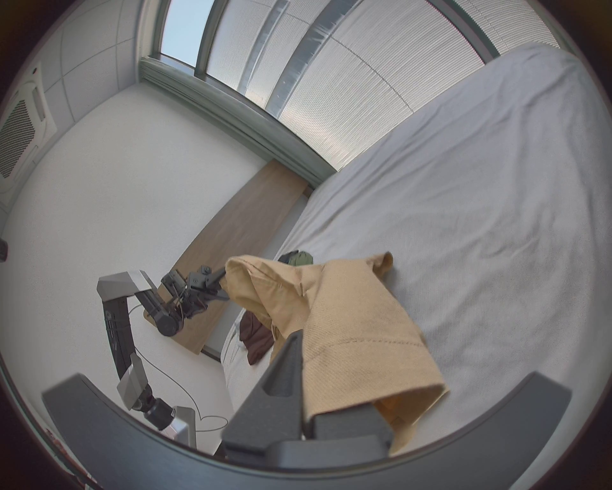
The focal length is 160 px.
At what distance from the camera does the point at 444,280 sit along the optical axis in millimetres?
174

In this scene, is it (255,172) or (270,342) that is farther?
(255,172)

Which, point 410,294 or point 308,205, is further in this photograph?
point 308,205

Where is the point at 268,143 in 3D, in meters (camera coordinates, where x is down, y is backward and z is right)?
(-0.844, -1.211, -0.304)

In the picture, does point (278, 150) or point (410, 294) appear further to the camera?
point (278, 150)

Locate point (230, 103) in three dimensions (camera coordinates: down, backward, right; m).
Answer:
(-1.133, -0.991, -0.597)

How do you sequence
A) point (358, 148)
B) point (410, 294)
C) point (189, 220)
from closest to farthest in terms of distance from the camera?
point (410, 294) < point (189, 220) < point (358, 148)

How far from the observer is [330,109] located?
0.957 meters

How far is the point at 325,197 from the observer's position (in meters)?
0.953

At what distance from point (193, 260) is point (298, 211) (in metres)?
0.849

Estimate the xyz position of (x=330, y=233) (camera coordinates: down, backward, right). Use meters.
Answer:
(-0.043, -0.585, 0.089)

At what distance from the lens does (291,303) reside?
22.7cm

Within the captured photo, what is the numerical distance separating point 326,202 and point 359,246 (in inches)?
20.79

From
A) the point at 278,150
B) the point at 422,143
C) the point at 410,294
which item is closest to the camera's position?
the point at 410,294

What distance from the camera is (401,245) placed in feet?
0.919

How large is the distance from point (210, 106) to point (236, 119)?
0.299 meters

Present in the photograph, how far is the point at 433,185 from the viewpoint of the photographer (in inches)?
11.03

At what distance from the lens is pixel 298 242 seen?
809 millimetres

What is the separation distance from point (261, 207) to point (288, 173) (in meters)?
0.437

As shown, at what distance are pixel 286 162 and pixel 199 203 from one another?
30.34 inches

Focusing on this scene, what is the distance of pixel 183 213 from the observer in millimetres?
941

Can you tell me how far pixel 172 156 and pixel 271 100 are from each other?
2.951ft

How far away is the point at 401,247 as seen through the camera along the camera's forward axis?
276mm
